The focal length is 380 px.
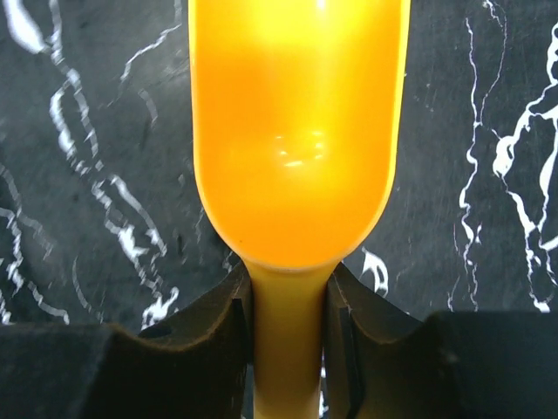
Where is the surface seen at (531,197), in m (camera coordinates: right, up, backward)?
(0.137, 0.006, -0.198)

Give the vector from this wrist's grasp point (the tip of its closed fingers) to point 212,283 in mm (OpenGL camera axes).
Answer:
(-39, -17, -47)

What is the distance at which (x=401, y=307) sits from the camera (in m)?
0.211

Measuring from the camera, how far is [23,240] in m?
0.181

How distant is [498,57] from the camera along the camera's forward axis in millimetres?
173

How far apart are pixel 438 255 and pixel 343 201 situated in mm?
117

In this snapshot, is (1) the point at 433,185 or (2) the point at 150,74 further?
(1) the point at 433,185

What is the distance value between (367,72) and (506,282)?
171 mm

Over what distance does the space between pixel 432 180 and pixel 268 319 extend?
0.122 m

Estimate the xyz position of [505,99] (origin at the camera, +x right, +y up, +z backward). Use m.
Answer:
(0.111, 0.054, -0.180)

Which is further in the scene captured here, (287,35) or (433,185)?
(433,185)

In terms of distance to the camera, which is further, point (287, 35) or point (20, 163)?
point (20, 163)

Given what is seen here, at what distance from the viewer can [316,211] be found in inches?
4.44

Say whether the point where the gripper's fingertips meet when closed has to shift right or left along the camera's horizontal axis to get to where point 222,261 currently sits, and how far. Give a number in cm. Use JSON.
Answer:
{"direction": "left", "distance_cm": 3.3}

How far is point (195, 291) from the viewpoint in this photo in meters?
0.197

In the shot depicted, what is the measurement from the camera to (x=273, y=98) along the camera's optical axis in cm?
11.5

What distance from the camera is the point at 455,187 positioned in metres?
0.192

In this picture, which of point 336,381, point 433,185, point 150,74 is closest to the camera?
point 336,381

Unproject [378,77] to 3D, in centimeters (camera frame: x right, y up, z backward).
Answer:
(2.9, 3.8, -10.7)

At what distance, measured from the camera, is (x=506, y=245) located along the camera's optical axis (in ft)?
0.674

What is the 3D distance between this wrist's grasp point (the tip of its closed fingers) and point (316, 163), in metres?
0.048

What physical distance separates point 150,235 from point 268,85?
10.5 cm

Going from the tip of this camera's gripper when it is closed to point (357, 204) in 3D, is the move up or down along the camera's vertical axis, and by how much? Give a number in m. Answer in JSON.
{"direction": "up", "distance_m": 0.022}

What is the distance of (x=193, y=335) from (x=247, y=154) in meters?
0.061

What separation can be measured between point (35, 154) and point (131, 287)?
7.5 cm

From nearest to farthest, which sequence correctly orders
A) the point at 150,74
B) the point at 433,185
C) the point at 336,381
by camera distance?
1. the point at 336,381
2. the point at 150,74
3. the point at 433,185

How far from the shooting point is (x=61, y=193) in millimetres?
176
